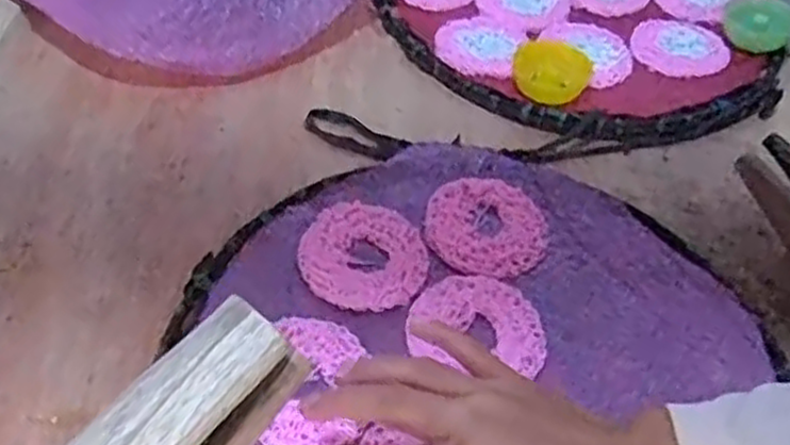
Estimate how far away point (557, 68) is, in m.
0.612
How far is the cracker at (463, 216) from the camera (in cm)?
52.4
